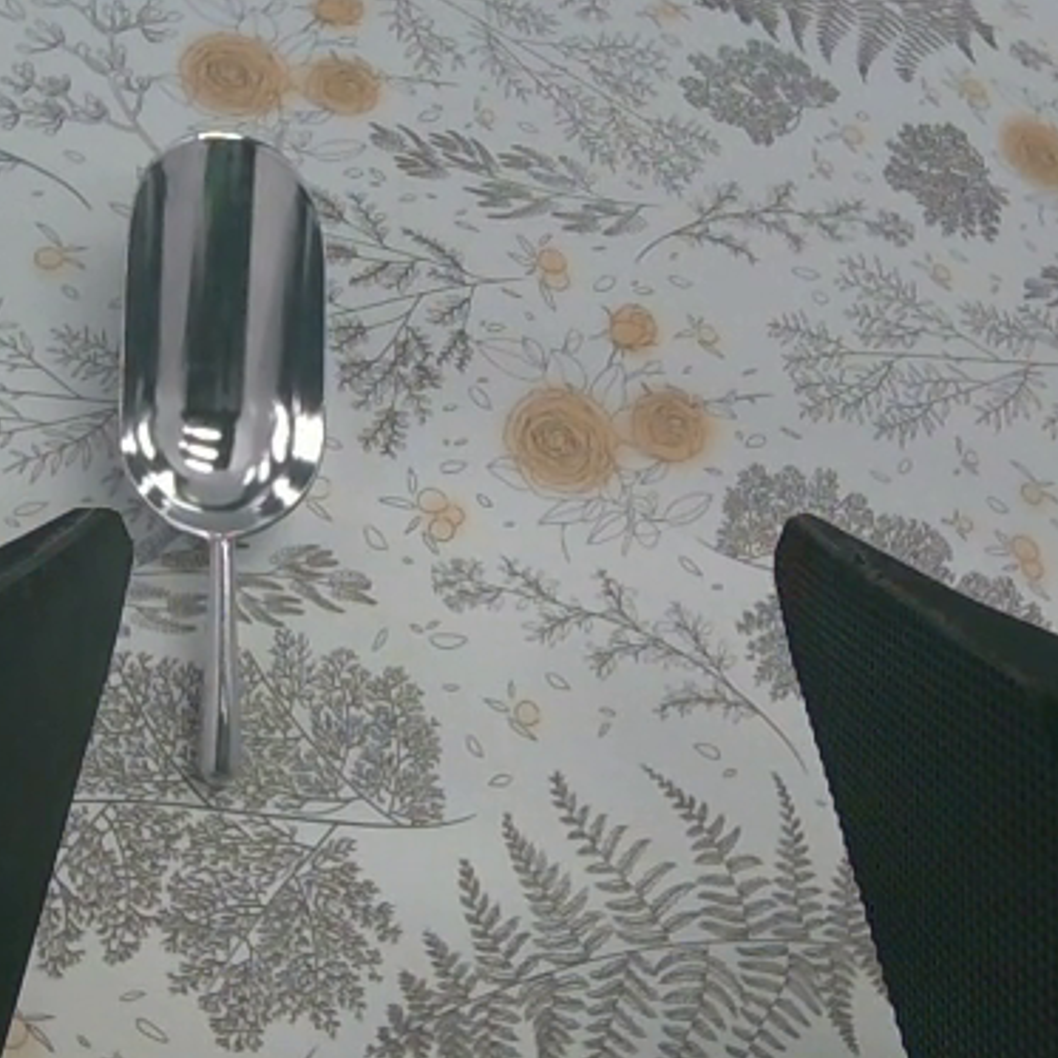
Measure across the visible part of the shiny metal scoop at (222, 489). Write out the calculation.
Physical span ≈ 17.8 cm
Opposite edges: (222, 134), (222, 775)
Span in the image = 775 - 134 = 641 px
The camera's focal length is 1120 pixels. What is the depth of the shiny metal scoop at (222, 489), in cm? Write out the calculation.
Depth = focal length × physical span / span in the image = 1120 × 17.8 / 641 = 31.1 cm
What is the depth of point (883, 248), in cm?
45.2
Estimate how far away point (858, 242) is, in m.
0.450
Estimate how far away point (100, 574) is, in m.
0.141
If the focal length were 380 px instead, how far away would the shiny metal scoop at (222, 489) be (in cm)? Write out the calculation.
Depth = focal length × physical span / span in the image = 380 × 17.8 / 641 = 10.6 cm
